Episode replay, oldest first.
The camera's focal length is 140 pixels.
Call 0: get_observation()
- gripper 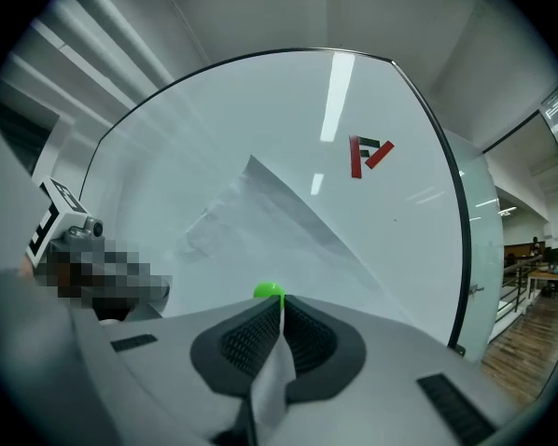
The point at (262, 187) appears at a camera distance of 14.4 cm.
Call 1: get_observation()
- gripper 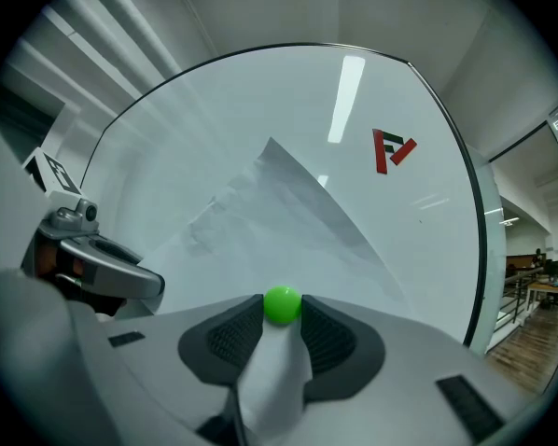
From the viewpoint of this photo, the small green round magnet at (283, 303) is 10.8 cm away.
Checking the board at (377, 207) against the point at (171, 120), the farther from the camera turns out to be the point at (171, 120).
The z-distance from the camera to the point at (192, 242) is 12.7 cm.
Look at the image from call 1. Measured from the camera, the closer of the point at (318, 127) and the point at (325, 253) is the point at (325, 253).
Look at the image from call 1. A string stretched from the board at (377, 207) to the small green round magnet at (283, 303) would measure 11.4 cm.
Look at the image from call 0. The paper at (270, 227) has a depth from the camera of 13.5 cm.
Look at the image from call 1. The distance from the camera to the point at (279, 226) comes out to 11.6 cm.
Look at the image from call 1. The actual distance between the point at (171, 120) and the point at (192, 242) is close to 23.1 cm.
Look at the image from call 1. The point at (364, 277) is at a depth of 9.8 cm.
